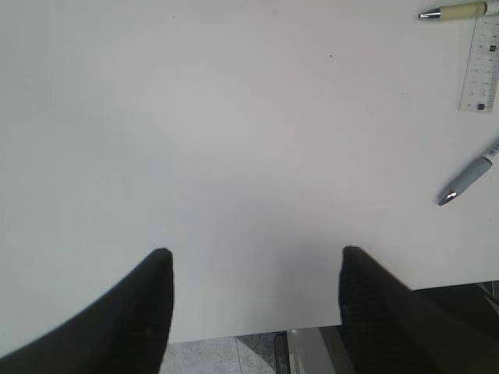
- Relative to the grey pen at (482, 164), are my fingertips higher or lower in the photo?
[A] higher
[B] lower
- B
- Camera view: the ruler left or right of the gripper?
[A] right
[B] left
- A
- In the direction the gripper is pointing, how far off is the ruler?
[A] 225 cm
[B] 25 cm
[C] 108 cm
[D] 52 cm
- B
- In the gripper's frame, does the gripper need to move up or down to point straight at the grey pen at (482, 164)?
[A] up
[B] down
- B
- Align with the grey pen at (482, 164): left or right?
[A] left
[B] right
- B
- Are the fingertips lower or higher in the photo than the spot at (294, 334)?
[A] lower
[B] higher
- B
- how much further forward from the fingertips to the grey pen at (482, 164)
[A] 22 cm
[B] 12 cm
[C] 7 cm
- A
